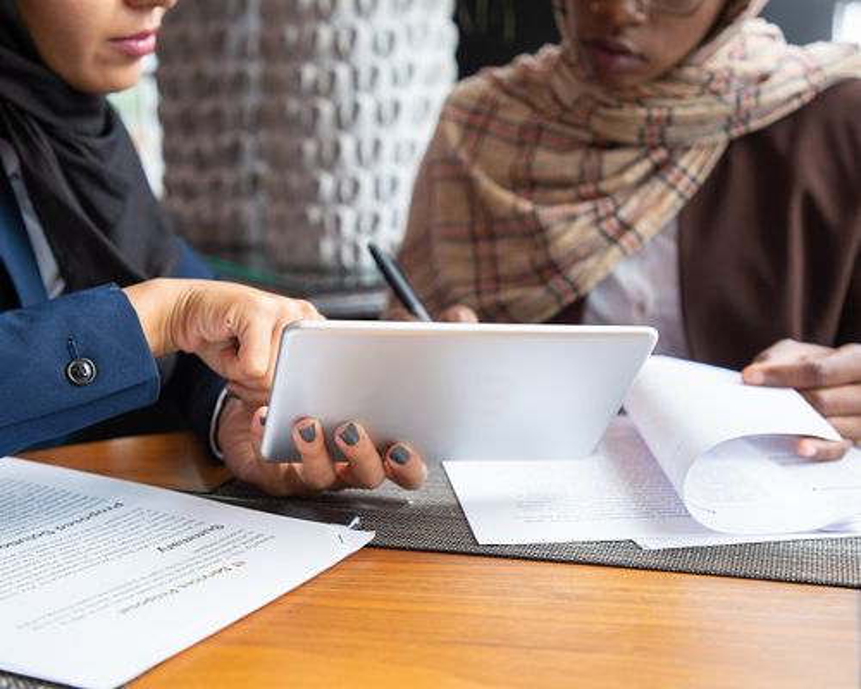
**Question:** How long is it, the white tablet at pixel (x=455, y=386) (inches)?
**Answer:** About 8.1 inches.

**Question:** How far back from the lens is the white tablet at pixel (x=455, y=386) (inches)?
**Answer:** About 37.1 inches.

